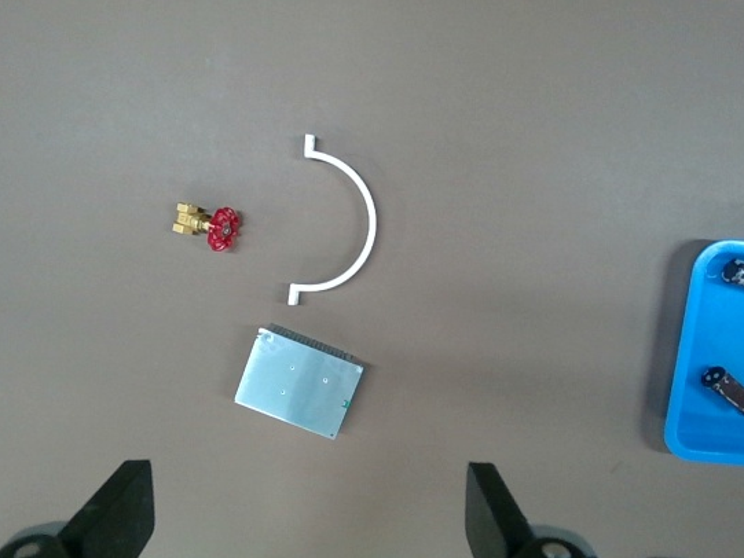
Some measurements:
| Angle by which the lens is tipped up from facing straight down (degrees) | 7 |
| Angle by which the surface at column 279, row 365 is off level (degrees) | 0 |
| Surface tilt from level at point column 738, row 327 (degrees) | 1 |
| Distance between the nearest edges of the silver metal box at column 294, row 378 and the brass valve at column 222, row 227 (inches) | 4.0 |
